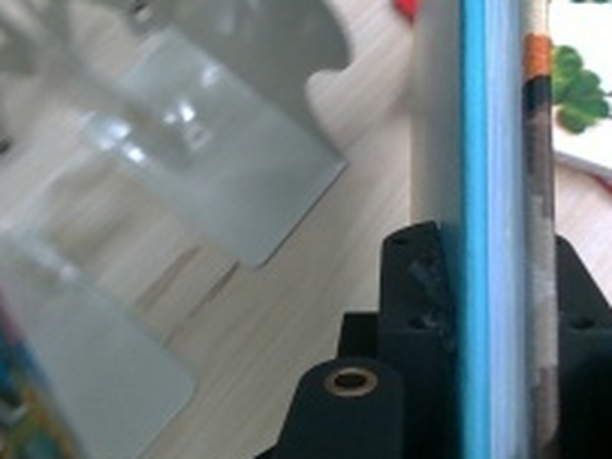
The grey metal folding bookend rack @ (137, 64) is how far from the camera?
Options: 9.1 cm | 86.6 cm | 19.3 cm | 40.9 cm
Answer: 40.9 cm
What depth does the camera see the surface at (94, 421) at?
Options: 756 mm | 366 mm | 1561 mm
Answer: 366 mm
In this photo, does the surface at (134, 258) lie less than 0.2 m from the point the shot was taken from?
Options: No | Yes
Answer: No
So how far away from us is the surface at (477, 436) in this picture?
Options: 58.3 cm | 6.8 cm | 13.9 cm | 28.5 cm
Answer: 6.8 cm
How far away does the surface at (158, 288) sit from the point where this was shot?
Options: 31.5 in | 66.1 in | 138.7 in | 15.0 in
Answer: 15.0 in
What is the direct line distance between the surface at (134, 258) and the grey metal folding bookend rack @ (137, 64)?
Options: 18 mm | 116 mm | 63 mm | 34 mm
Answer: 116 mm
